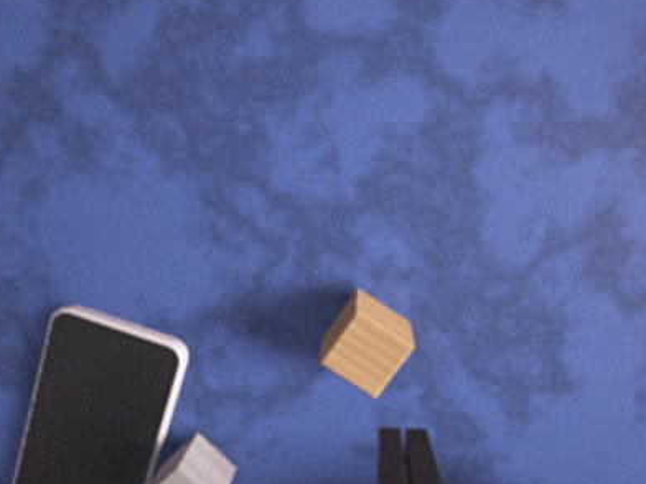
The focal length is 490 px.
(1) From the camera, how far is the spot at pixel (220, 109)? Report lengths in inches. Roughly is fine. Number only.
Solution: 9
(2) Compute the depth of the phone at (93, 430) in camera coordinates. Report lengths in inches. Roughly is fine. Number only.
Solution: 11
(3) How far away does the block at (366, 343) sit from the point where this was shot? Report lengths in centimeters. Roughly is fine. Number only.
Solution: 22
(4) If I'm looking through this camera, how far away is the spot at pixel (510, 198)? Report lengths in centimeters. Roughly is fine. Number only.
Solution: 23
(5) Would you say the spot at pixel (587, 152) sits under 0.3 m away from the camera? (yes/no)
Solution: yes
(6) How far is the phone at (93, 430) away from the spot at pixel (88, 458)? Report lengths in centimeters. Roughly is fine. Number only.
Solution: 2
